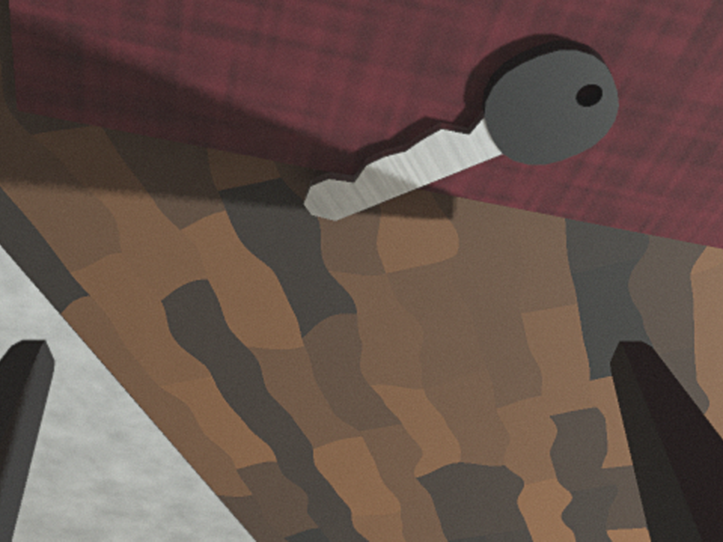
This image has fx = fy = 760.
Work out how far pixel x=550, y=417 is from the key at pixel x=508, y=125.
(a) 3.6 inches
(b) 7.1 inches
a
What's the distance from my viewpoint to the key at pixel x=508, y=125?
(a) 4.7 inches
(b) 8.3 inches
a
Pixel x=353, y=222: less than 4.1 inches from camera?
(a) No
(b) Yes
a
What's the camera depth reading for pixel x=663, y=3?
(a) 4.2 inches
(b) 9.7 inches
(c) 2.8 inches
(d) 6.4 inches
a
